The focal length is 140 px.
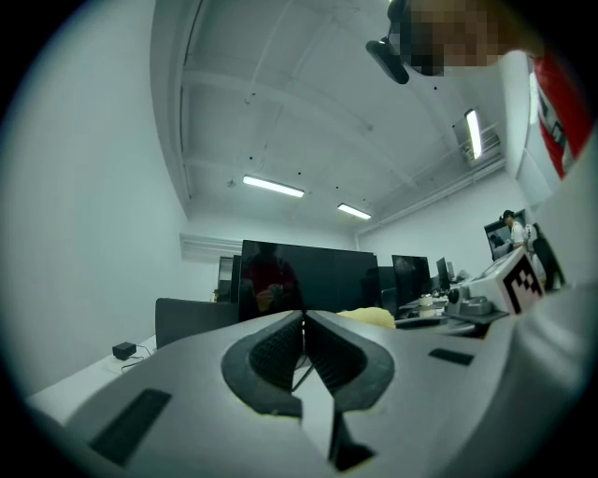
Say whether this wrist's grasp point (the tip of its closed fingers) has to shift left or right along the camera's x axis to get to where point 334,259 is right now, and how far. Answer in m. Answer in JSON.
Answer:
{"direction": "right", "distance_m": 0.134}

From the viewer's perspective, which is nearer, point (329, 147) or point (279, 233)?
point (329, 147)

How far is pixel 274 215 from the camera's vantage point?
4052 millimetres

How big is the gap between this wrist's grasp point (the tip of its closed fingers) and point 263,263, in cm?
36.2

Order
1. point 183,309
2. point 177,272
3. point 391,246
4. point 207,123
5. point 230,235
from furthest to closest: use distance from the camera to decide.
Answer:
point 391,246 → point 230,235 → point 177,272 → point 207,123 → point 183,309

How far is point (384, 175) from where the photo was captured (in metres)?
3.021

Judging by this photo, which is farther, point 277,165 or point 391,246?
point 391,246

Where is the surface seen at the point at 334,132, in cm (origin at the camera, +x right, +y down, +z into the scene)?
(61.2, -188.7, 211.7)

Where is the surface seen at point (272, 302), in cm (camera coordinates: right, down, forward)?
(-9.0, 20.6, 42.8)

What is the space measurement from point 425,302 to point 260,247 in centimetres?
88.4

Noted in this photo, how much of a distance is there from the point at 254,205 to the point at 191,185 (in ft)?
5.775

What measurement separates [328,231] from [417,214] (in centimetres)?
282.4

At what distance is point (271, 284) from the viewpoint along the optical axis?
17.37 inches

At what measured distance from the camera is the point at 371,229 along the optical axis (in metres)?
4.468

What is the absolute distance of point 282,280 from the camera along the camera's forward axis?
0.460 m

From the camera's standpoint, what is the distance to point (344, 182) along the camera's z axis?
3.298 m

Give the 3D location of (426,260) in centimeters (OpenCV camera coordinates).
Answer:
(107.1, 19.3, 95.6)

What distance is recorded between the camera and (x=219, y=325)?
1.421 feet

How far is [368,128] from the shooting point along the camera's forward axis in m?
1.988

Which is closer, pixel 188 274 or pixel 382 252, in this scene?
pixel 188 274

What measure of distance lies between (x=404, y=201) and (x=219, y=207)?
207.41 inches

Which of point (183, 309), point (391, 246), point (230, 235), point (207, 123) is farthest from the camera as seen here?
point (391, 246)

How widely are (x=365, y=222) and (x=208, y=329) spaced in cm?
516.4

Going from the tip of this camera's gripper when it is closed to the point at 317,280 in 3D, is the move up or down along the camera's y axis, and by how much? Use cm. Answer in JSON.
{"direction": "down", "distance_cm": 10.5}

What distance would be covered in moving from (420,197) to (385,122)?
8.082 feet

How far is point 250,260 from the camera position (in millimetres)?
433

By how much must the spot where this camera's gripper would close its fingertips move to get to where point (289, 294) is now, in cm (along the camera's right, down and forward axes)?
(-4.6, 13.8, 34.7)
